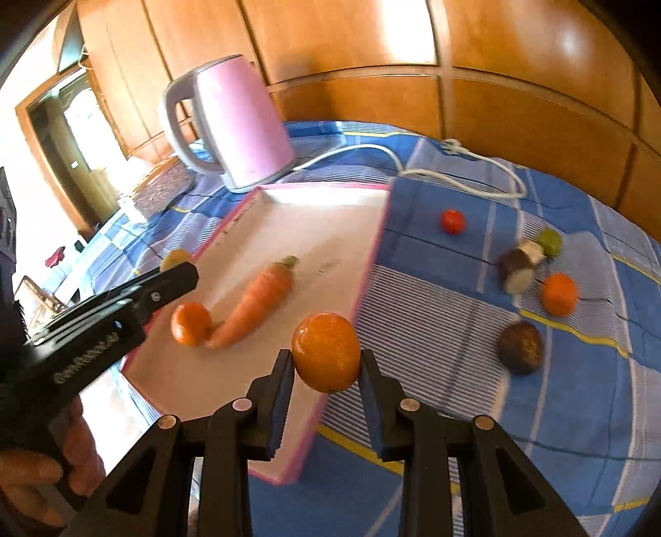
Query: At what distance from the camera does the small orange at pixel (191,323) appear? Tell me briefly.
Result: 19.4 centimeters.
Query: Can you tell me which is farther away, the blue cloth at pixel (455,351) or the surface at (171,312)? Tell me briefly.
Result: That would be the surface at (171,312).
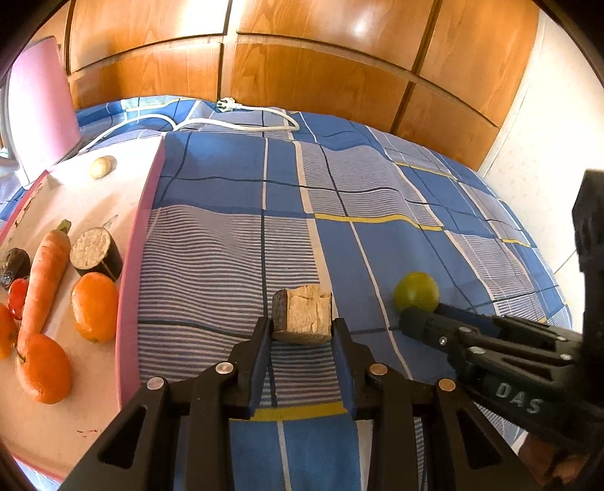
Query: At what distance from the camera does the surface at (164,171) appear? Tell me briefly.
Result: 20.6 centimeters.
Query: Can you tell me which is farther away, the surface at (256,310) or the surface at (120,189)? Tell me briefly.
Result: That would be the surface at (120,189).
